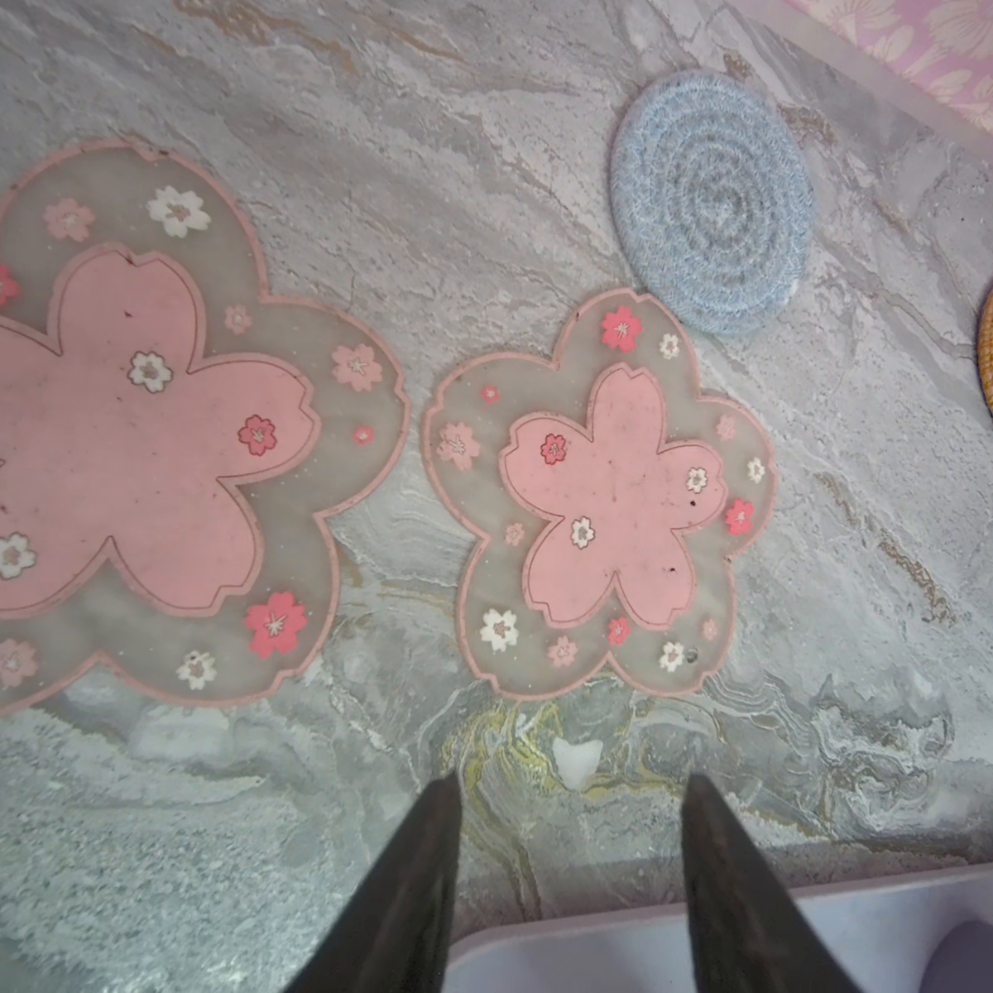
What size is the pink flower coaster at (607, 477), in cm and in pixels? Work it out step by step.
Physical size ≈ 14.0 cm
Edge pixels: (572, 320), (643, 689)
Size in pixels = sqrt((643 - 572)^2 + (689 - 320)^2) = 376 px
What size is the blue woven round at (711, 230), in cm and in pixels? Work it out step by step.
Physical size ≈ 10.6 cm
Edge pixels: (711, 72), (711, 332)
Size in pixels = 332 - 72 = 260 px
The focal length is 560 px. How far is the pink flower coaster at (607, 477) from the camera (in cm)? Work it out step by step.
Depth = focal length * physical size / size in pixels = 560 * 14.0 / 376 = 20.9 cm
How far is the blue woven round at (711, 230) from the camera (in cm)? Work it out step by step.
Depth = focal length * physical size / size in pixels = 560 * 10.6 / 260 = 22.8 cm
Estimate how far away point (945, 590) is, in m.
0.299
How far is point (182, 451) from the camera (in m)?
0.164
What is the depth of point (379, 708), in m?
0.185
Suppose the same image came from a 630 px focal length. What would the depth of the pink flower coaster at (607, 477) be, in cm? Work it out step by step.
Depth = focal length * physical size / size in pixels = 630 * 14.0 / 376 = 23.5 cm
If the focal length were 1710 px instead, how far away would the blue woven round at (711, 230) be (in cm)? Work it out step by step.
Depth = focal length * physical size / size in pixels = 1710 * 10.6 / 260 = 69.7 cm
